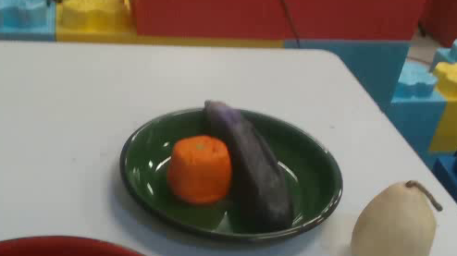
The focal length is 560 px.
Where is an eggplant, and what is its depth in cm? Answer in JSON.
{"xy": [261, 194], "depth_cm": 52.1}
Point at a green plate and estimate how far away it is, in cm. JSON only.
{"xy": [311, 167], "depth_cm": 60.5}
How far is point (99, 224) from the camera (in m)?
0.52
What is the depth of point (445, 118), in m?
1.41
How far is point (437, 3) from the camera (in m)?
2.65
